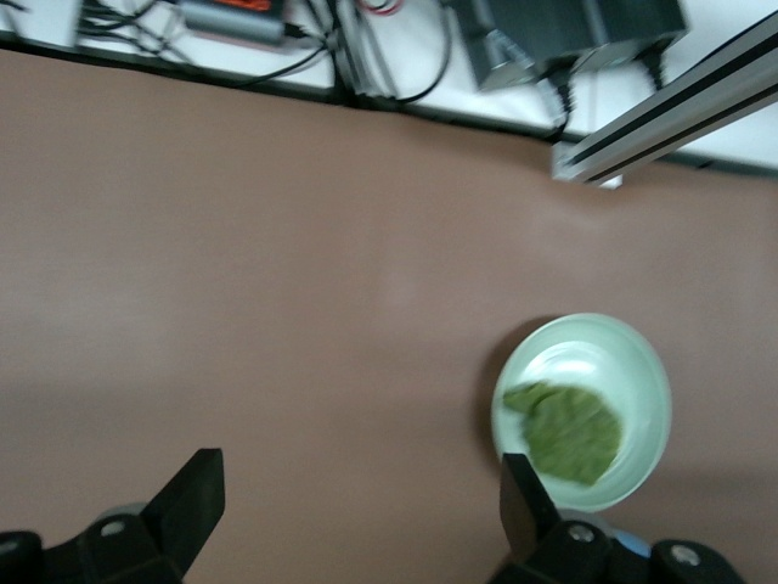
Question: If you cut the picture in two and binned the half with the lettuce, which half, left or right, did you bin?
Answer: right

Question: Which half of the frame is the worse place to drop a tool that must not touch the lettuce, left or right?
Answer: right

